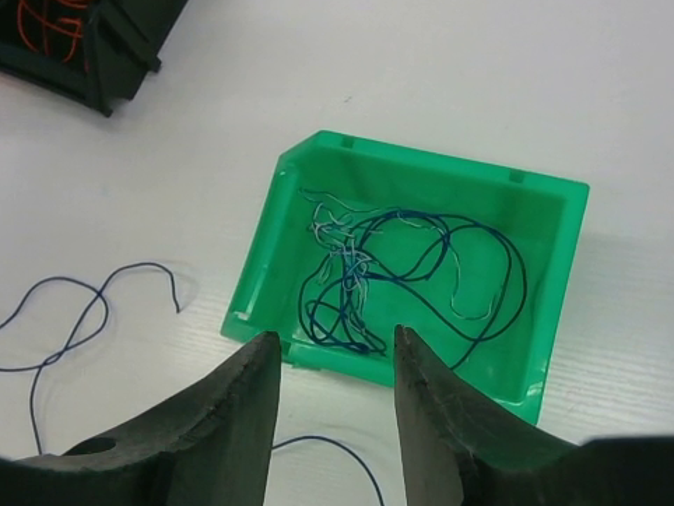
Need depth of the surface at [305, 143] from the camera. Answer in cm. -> 31.5
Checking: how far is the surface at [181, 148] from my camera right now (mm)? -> 409
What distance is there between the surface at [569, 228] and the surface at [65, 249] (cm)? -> 34.1
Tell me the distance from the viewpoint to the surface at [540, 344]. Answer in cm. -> 25.2
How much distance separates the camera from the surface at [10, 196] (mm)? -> 427
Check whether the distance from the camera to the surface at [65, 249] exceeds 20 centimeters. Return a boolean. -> true
